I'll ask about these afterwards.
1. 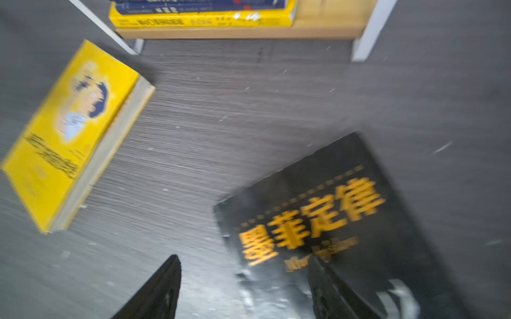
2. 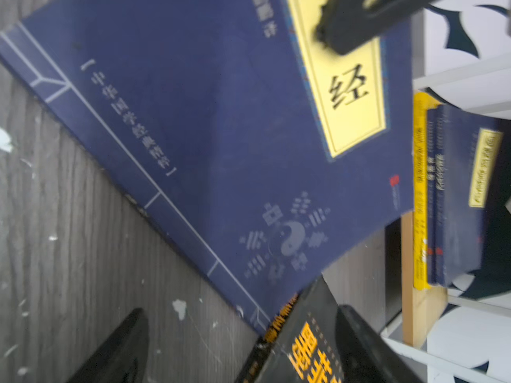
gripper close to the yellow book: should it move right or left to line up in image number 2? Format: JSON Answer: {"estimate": "right"}
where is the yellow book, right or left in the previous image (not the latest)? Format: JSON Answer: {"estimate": "left"}
